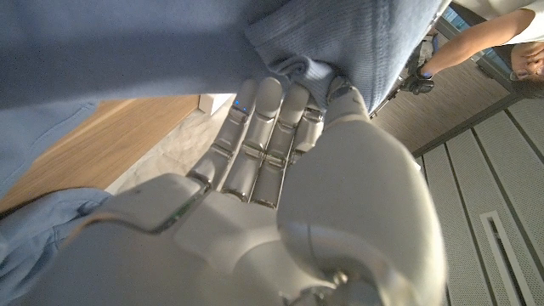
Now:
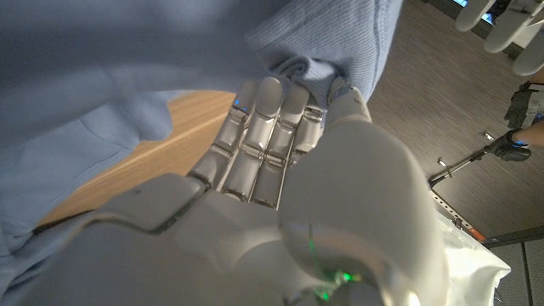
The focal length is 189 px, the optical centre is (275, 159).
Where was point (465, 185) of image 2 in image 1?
[386, 121]
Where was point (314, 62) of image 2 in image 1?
moved
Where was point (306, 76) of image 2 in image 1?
moved
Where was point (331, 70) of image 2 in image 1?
moved
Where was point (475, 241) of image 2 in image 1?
hidden
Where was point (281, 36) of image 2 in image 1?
moved
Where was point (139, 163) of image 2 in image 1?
[99, 129]
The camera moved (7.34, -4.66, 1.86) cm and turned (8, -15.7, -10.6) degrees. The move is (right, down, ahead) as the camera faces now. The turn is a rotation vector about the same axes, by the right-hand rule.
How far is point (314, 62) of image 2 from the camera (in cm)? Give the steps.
In image 1: it moved, so can't triangulate
Estimated depth ≈ 11.3 cm
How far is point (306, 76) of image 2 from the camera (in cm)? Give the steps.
In image 1: it moved, so can't triangulate
Estimated depth ≈ 11.6 cm
